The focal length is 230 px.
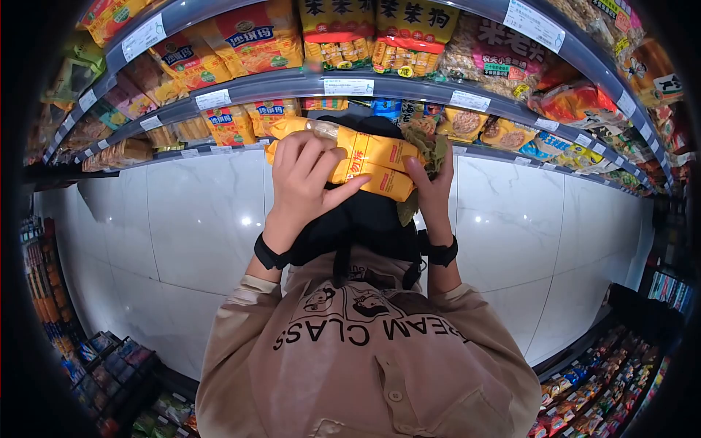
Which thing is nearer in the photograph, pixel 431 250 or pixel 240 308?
pixel 240 308

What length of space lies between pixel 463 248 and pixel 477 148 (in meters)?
0.46

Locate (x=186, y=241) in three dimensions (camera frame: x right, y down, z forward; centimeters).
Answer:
(-84.8, 14.1, 82.2)

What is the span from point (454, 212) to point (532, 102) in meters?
0.61

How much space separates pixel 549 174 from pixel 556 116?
0.88 m

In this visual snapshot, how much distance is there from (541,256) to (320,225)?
4.091ft

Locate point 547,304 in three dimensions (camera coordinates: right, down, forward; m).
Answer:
(1.291, 0.646, 1.061)

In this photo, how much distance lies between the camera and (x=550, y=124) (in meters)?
0.41

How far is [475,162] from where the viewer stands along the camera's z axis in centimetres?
87.6

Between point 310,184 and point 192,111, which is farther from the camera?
point 192,111

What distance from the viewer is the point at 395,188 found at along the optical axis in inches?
10.54

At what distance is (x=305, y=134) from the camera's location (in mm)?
221

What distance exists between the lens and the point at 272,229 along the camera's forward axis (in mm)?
284

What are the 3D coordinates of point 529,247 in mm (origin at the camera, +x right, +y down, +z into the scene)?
(898, 189, 958)

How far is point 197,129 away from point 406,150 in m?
0.70

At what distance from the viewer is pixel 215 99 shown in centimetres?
36.5

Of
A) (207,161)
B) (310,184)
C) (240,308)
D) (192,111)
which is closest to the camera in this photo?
(310,184)

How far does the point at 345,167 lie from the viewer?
0.27 metres

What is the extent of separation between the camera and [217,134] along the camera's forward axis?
0.56 m

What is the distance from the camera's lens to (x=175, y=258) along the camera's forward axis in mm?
820

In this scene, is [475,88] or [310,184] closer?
[310,184]

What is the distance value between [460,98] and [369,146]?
292 millimetres

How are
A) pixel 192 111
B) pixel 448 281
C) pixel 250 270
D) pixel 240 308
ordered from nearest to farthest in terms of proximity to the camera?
1. pixel 240 308
2. pixel 250 270
3. pixel 448 281
4. pixel 192 111
